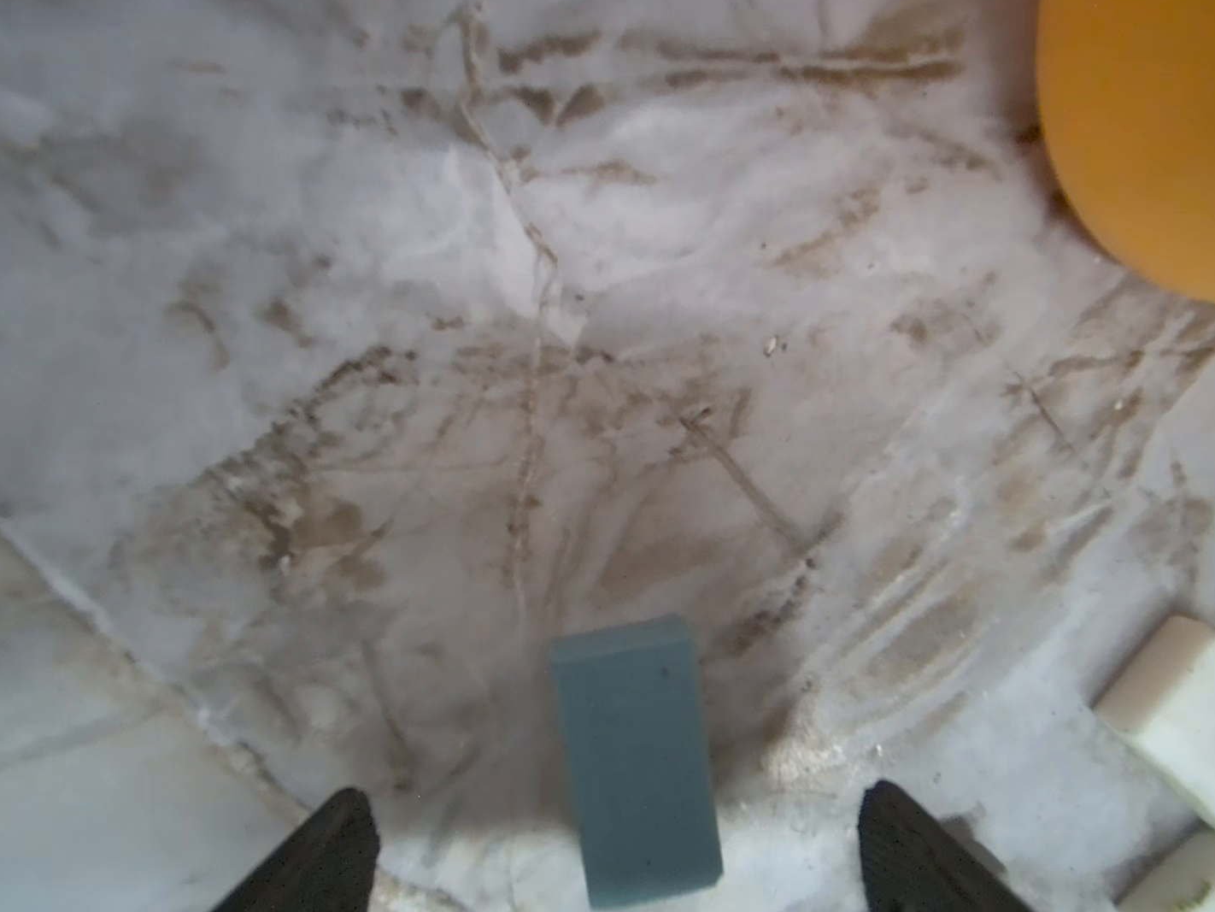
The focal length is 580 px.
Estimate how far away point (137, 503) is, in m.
0.095
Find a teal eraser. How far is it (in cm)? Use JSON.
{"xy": [629, 846], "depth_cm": 9.7}
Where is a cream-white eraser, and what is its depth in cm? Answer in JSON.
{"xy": [1193, 708], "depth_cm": 10.6}
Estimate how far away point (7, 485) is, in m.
0.093
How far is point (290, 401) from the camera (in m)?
0.095
